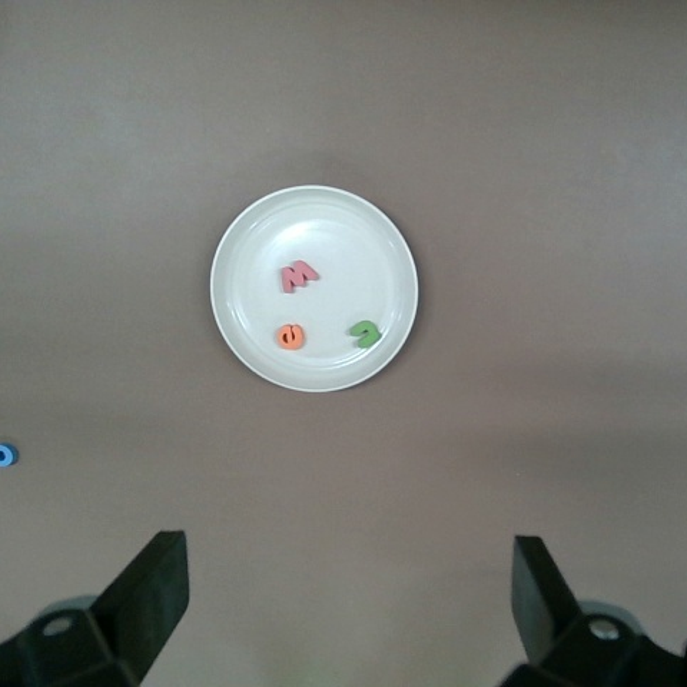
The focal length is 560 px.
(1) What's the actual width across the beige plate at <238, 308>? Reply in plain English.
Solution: The beige plate at <238, 308> measures 0.199 m across.
